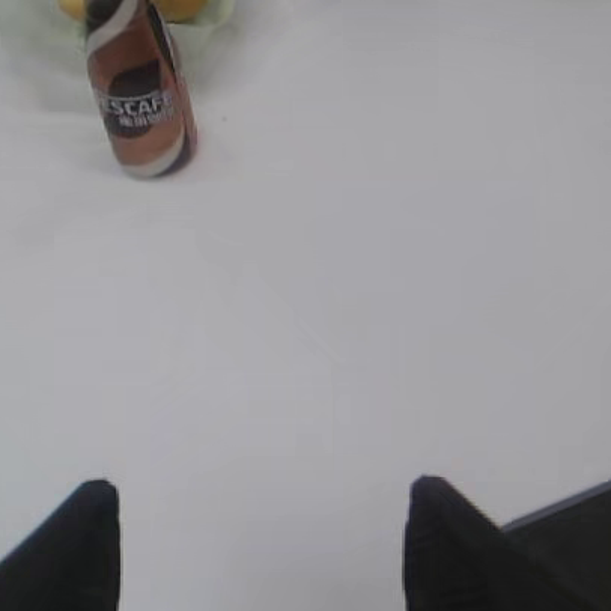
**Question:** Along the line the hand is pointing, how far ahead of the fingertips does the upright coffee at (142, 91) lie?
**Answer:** About 36.4 cm.

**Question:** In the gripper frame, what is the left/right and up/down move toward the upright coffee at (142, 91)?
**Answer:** Go 6.7 cm to the left and 5.1 cm up.

